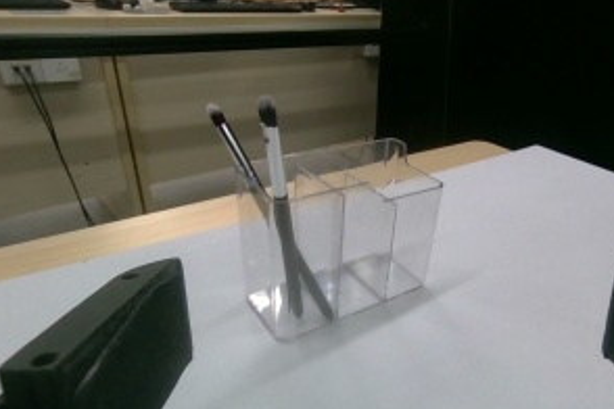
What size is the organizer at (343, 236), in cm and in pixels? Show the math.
Real size: about 14.0 cm
Edges: (243, 263), (441, 191)
Apparent size = sqrt((441 - 243)^2 + (263 - 191)^2) = 211 px
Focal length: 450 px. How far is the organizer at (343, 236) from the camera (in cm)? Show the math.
Depth = focal length * real size / apparent size = 450 * 14.0 / 211 = 29.9 cm
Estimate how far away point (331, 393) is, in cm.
25.6
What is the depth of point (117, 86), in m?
1.240
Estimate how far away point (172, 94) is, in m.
1.348
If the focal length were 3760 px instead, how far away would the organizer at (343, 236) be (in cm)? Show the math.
Depth = focal length * real size / apparent size = 3760 * 14.0 / 211 = 249.5 cm
